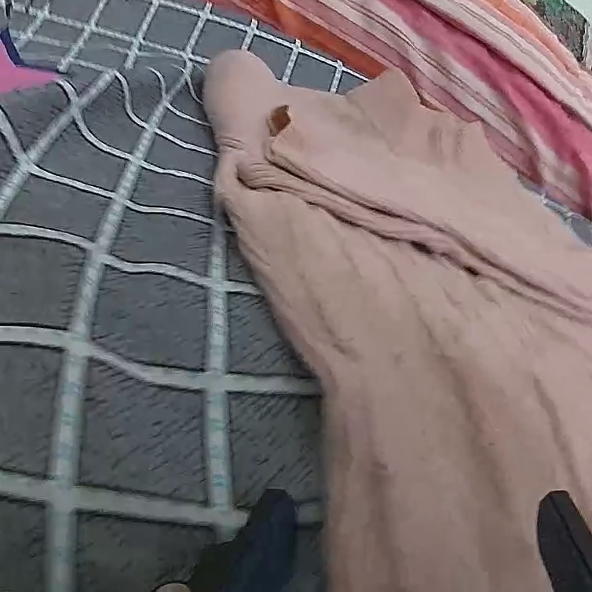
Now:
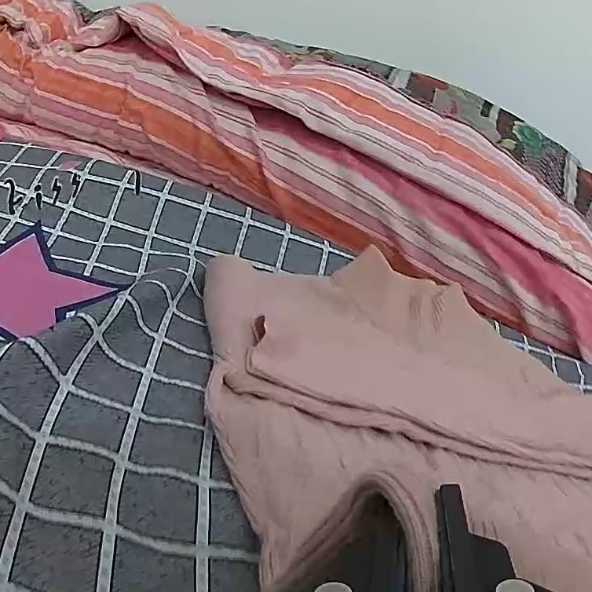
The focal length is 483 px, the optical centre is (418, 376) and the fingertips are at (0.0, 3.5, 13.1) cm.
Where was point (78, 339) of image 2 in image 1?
[49, 108]
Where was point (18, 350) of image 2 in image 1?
out of view
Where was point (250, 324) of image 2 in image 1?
[267, 116]
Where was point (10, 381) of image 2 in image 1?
out of view
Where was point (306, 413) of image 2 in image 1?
[340, 218]
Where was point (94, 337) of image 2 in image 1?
[71, 111]
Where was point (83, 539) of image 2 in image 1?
[35, 366]
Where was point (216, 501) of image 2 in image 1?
[236, 310]
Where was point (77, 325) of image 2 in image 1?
[51, 91]
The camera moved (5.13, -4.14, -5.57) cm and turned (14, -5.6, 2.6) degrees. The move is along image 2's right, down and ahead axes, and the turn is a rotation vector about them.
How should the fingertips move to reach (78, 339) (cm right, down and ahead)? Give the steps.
Same point in image 1: (49, 108)
Lens distortion: too large to triangulate
Depth ≈ 21.2 cm
Right of the camera ≈ -18.3 cm
Down from the camera ≈ -2.0 cm
From the fingertips = (right, down, depth) − fingertips = (-18.3, -2.0, 21.2) − (0.0, 3.5, 13.1) = (-18.3, -5.5, 8.1) cm
Would closing now pinch that exact spot? no
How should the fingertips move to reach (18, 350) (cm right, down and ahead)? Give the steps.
Same point in image 1: out of view, so can't triangulate
Depth ≈ 17.2 cm
Right of the camera ≈ -19.1 cm
Down from the camera ≈ -1.2 cm
From the fingertips = (right, down, depth) − fingertips = (-19.1, -1.2, 17.2) − (0.0, 3.5, 13.1) = (-19.1, -4.7, 4.1) cm
Would closing now pinch that exact spot? no
